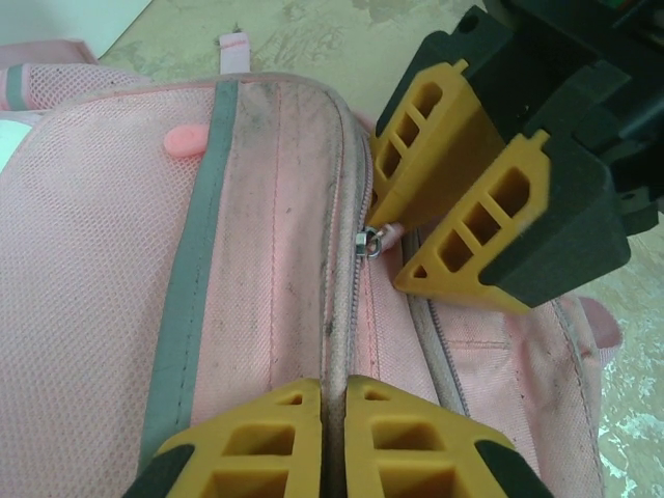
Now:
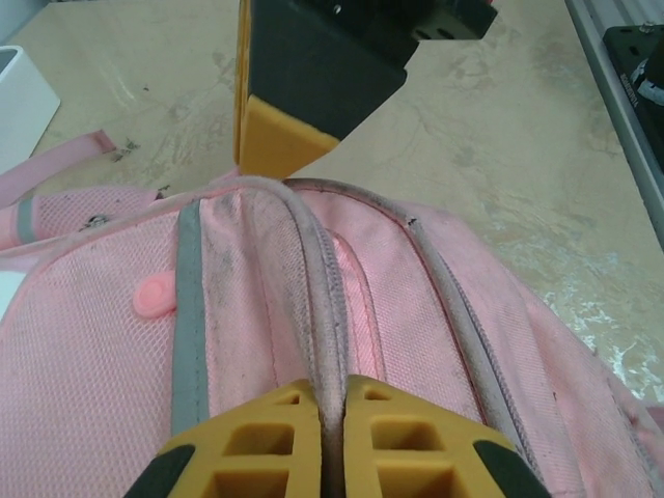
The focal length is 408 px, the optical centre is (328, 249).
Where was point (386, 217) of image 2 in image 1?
moved
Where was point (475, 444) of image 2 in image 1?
on the gripper
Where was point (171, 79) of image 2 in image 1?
out of view
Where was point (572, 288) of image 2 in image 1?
[650, 326]
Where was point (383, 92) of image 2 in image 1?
moved
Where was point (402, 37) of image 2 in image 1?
moved
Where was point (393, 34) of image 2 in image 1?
moved
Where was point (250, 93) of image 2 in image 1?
moved
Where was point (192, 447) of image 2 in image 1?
on the gripper
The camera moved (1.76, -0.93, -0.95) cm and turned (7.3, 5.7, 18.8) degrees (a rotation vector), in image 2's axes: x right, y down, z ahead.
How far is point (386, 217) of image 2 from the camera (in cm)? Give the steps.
Match in image 1: it moved, so can't triangulate
Estimated depth ≈ 14.1 cm
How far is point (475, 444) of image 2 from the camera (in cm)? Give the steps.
Match in image 1: it moves with the camera, so can't triangulate
Estimated depth ≈ 6.2 cm
